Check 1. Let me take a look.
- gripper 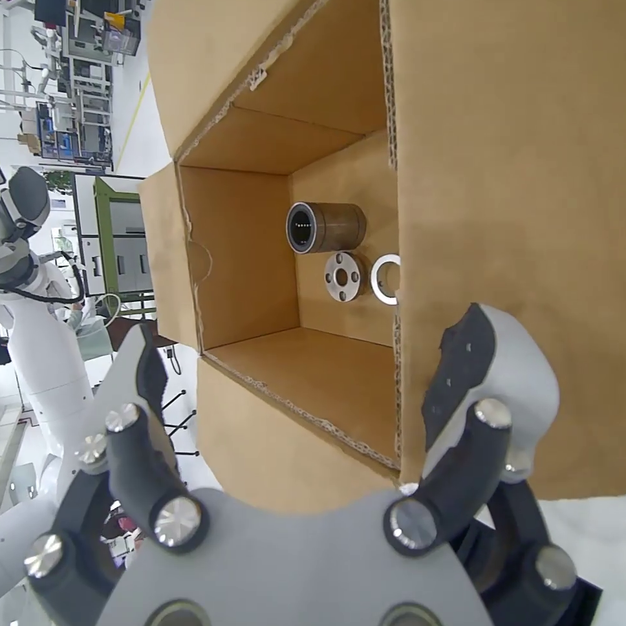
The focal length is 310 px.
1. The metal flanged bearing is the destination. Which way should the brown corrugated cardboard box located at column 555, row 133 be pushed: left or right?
Left.
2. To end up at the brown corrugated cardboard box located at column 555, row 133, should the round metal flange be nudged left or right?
Right.
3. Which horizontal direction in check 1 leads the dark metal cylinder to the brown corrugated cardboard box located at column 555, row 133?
Right.
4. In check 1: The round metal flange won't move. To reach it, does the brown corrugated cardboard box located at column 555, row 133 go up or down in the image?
Down.
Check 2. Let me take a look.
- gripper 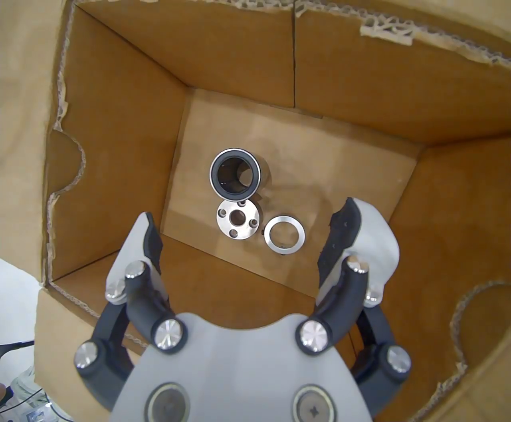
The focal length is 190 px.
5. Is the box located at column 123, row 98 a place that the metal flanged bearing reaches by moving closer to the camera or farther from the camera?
Closer.
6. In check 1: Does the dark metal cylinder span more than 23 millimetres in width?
Yes.
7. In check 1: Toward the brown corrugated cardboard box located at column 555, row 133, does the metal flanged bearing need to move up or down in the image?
Up.
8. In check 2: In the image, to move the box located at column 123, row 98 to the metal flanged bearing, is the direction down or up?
Down.
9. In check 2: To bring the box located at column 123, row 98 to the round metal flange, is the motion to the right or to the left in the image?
Right.
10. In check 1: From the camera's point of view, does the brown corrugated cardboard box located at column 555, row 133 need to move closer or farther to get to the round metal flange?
Farther.
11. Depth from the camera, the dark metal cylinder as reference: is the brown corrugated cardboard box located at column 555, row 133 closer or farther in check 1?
Closer.
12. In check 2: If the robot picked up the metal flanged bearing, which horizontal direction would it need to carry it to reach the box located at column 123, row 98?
Left.
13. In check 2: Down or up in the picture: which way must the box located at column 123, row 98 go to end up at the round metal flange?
Down.
